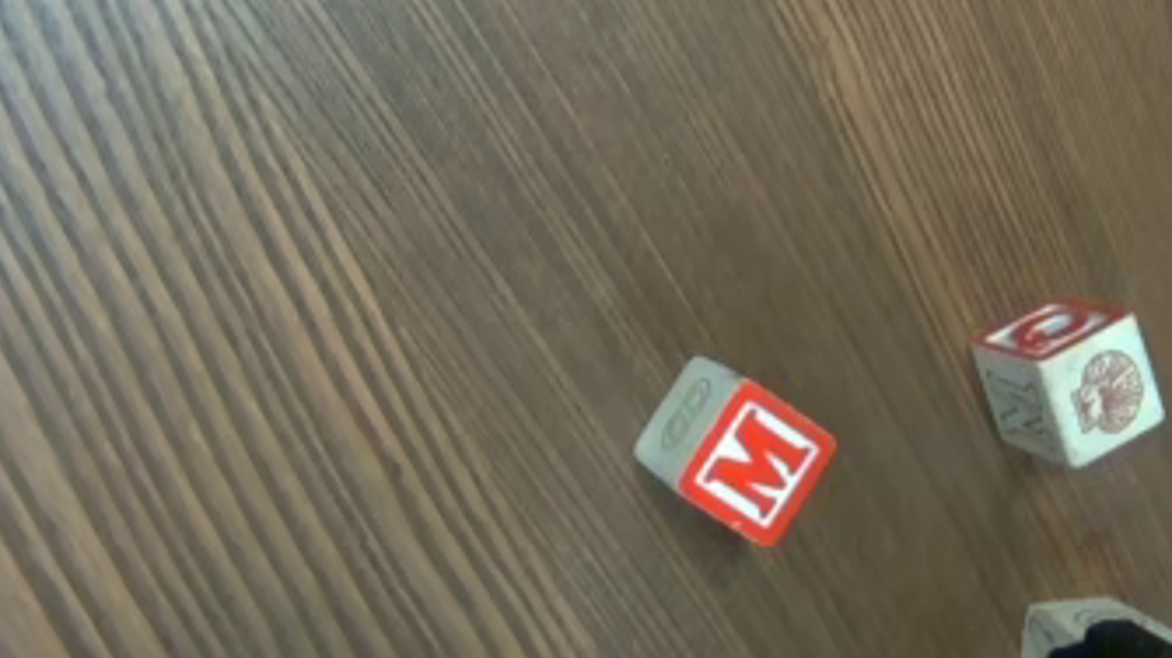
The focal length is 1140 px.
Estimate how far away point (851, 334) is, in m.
0.296
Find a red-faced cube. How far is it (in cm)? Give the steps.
Location: (736, 449)
Opposite edges: (662, 402), (805, 498)
Span in the image = √((805 − 662)² + (498 − 402)²) = 172 px
True span ≈ 4.0 cm
Distance = focal length × true span / span in the image = 1140 × 4.0 / 172 = 26.5 cm
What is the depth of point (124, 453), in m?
0.259
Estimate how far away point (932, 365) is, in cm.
30.2
